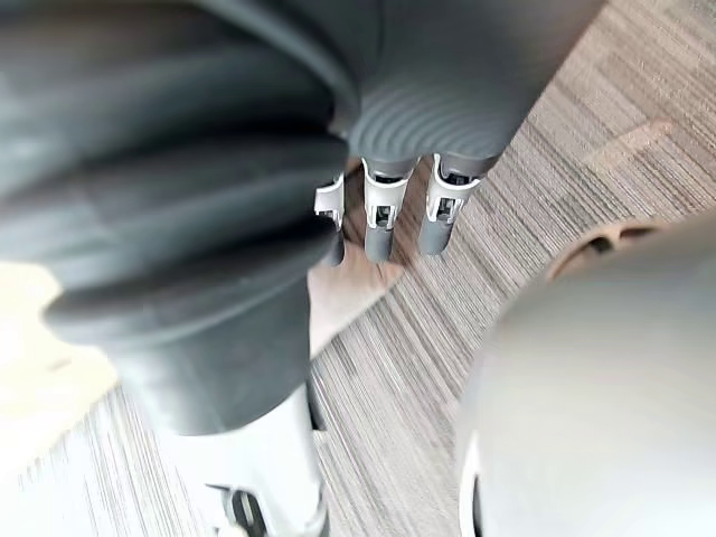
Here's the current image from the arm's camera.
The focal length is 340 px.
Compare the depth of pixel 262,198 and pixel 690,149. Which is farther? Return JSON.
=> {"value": "pixel 690,149"}
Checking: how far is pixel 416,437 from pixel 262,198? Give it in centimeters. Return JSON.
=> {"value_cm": 59}
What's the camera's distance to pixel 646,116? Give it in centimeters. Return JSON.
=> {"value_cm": 48}
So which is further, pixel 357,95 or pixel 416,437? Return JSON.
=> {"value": "pixel 416,437"}
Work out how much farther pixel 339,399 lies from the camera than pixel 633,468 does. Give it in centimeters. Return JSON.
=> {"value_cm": 57}
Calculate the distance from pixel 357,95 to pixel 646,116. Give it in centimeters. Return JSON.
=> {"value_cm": 63}
